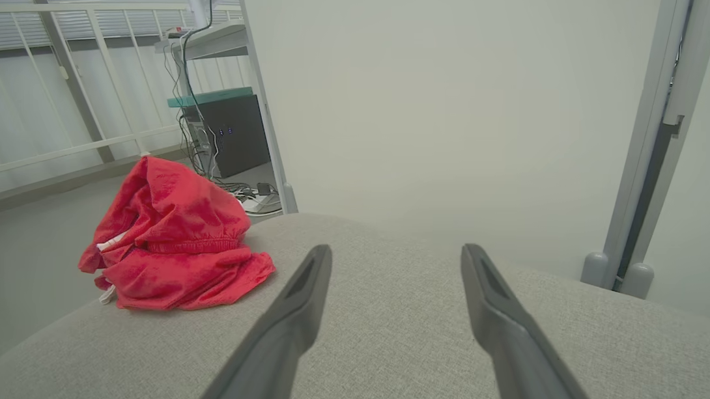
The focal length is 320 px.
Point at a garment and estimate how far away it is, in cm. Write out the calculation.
Pixel: (172, 254)
Opposite edges: (148, 308), (221, 189)
Size in the image = sqrt((221 - 148)**2 + (308 - 189)**2) = 140 px
Real size ~ 16.4 cm
Depth = focal length * real size / size in the image = 320 * 16.4 / 140 = 37.5 cm
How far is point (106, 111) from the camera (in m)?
2.568
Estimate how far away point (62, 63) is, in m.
2.321
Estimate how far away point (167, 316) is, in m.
0.357
